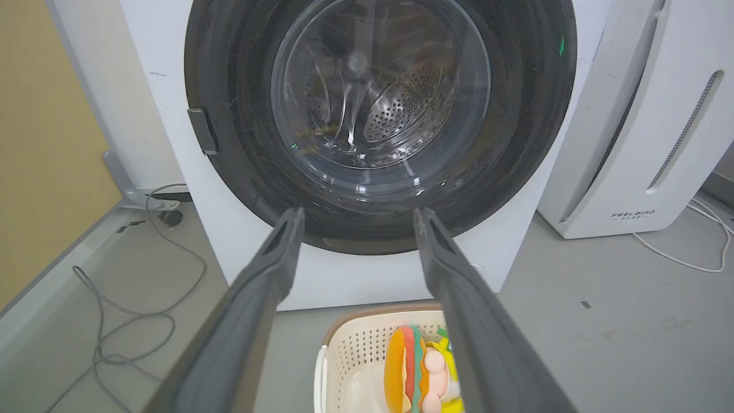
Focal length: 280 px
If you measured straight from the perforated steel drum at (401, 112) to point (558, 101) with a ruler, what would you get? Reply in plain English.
The estimated distance from point (558, 101) to the perforated steel drum at (401, 112) is 21.4 centimetres.
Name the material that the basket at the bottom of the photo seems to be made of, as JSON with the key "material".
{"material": "plastic"}
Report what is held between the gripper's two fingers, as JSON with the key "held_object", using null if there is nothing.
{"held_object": null}
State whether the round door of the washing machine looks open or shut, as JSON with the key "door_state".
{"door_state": "shut"}
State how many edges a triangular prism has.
A triangular prism has nine edges.
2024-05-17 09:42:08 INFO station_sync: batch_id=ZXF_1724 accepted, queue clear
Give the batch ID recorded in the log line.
The batch ID is ZXF_1724.
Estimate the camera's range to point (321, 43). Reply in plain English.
Measured from the camera, point (321, 43) is 37.1 centimetres away.
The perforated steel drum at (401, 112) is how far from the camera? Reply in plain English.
The distance from the camera to the perforated steel drum at (401, 112) is 44.6 centimetres.
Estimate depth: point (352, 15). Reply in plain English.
The distance between the camera and point (352, 15) comes out to 35.3 centimetres.
